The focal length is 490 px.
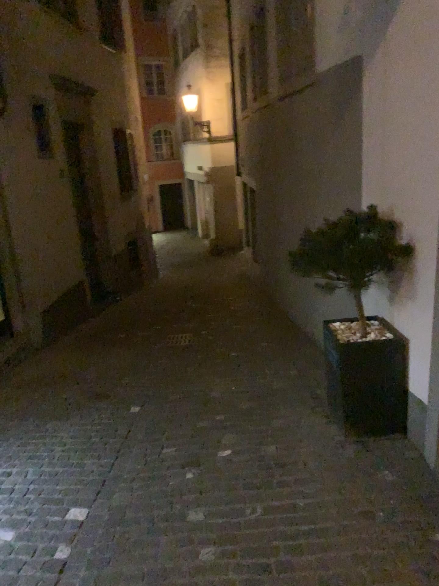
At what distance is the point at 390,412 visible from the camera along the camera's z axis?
3234 millimetres

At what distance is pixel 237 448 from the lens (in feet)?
10.7

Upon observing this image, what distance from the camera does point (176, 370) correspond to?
4984 mm

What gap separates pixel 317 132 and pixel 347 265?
2.15 meters

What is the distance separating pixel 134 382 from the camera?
470 cm

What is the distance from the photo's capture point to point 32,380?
15.7 feet

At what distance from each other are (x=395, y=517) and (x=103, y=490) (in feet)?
5.38

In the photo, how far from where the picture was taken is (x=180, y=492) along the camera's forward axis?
2809mm

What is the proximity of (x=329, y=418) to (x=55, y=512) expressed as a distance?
195cm

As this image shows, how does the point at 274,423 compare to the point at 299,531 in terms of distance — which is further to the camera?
the point at 274,423

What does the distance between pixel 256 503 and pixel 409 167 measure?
2.08 metres

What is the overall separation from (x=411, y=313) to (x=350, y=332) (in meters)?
0.40

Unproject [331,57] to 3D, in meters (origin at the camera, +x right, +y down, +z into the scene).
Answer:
(0.94, -1.91, 4.05)

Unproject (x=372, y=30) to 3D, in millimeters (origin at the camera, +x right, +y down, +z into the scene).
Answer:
(1011, -1682, 3191)

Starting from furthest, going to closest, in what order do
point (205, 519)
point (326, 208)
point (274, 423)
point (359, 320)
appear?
point (326, 208)
point (274, 423)
point (359, 320)
point (205, 519)

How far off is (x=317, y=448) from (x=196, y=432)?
0.90 metres

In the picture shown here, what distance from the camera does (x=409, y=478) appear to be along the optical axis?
108 inches

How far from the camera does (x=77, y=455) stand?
10.9ft

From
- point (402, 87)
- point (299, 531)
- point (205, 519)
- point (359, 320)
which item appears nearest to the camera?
point (299, 531)

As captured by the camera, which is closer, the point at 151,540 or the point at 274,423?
the point at 151,540

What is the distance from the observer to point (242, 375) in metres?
4.75

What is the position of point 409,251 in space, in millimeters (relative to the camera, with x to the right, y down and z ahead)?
(1162, -212, 2965)
